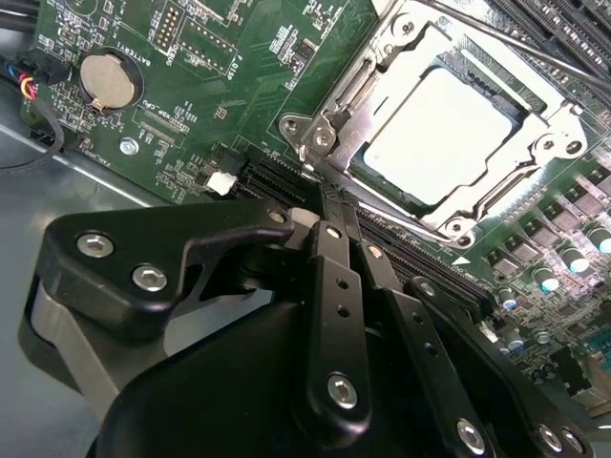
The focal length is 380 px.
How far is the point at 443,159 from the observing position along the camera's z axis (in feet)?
0.471

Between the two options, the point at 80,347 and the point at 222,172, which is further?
the point at 222,172

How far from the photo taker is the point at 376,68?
0.129 meters

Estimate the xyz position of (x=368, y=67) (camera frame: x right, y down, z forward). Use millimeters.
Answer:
(22, -54, 128)

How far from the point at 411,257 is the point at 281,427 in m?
0.131

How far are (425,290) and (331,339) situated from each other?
0.054 meters

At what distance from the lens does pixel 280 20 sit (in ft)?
0.421

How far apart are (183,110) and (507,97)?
121mm

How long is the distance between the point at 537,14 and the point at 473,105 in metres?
0.032

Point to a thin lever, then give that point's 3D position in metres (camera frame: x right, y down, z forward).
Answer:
(522, 48), at (0.073, -0.060, 0.126)

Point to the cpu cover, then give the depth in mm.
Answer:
(536,157), 142 mm

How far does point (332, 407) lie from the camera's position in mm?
59

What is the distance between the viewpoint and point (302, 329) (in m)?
0.079

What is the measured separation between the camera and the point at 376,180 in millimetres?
159

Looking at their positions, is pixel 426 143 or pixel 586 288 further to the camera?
pixel 586 288

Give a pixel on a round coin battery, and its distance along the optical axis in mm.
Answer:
[105,79], 138 mm

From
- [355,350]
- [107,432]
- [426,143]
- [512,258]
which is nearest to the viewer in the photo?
[107,432]

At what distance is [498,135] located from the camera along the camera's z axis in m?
0.137

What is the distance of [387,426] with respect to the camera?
68mm

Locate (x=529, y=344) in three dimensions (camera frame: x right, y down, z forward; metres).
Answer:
(0.126, 0.066, 0.210)
